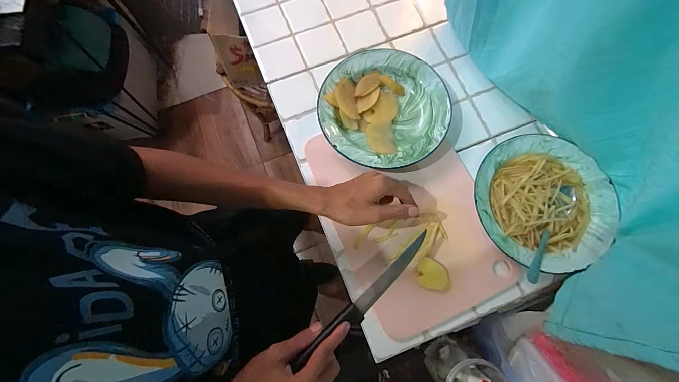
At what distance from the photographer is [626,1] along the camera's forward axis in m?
0.269

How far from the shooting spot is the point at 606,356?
0.412 metres

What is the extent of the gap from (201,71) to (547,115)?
1736 millimetres

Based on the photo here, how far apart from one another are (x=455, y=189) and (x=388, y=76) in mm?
229

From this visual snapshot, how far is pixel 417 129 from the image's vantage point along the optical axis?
0.492 meters

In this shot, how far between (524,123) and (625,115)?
6.14 inches

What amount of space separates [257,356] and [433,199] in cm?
33.4

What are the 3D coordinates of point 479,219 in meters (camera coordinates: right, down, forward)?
(0.222, 0.046, 0.451)

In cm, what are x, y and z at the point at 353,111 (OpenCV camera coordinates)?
(2.4, -13.7, 49.1)

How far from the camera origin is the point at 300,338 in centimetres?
33.7

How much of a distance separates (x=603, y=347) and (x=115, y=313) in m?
0.494

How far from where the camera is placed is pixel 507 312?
0.448 meters

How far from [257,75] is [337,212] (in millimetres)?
801

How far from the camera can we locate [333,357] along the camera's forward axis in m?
0.340

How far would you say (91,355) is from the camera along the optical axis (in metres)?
0.203

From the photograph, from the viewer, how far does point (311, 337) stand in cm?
33.9

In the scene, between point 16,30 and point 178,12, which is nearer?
point 16,30

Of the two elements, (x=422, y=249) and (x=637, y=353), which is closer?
(x=637, y=353)

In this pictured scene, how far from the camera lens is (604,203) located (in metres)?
0.444

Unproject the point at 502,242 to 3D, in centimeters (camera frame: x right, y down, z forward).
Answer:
(24.3, 7.7, 42.7)

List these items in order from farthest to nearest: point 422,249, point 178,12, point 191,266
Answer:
point 178,12, point 422,249, point 191,266

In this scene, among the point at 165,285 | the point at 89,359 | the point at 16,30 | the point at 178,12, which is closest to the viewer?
the point at 89,359

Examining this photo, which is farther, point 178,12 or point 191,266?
point 178,12
